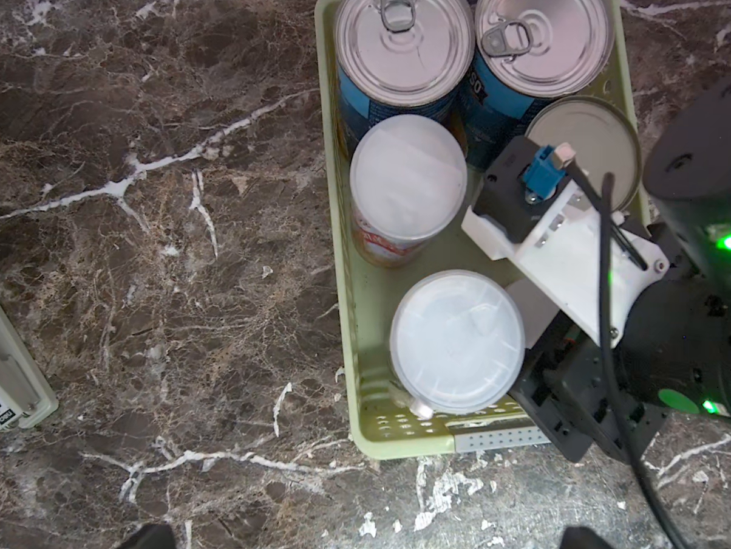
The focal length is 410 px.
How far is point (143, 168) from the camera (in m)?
0.35
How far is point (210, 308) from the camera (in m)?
0.34
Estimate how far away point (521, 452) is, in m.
0.34
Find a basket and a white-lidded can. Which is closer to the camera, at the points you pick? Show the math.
Basket: pixel (481, 431), depth: about 25.9 cm
White-lidded can: pixel (457, 328), depth: about 20.2 cm
Comparison: 20.2 < 25.9
Closer to the camera: white-lidded can
